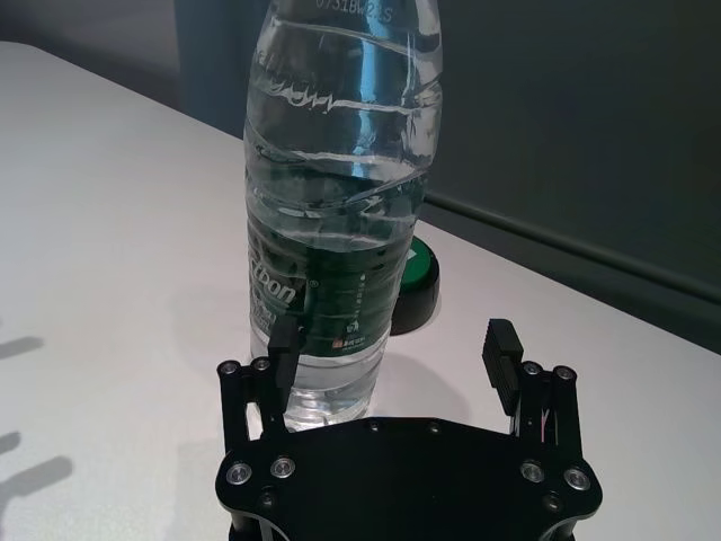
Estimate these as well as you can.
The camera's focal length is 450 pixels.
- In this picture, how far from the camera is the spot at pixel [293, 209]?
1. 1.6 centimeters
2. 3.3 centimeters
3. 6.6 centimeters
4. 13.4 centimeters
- 4
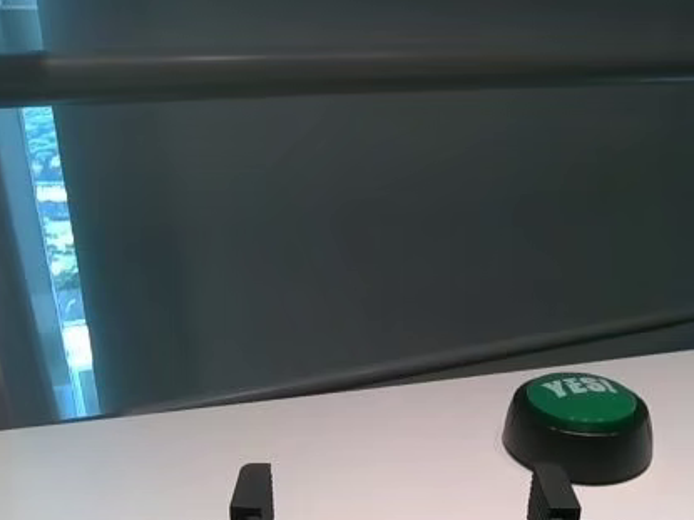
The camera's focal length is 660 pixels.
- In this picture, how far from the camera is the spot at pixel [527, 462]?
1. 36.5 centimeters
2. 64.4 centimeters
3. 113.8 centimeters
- 1
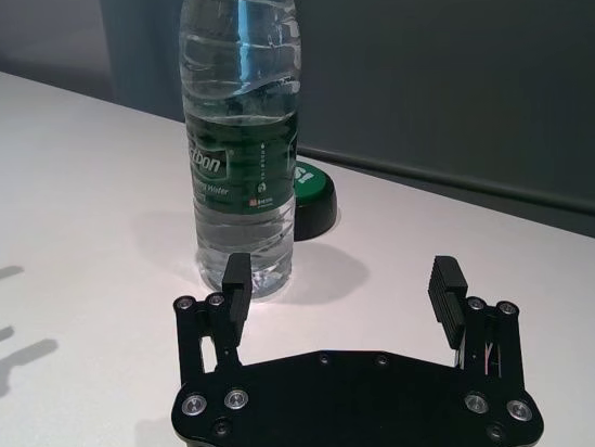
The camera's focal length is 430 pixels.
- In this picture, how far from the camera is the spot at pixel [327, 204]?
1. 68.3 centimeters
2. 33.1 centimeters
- 2
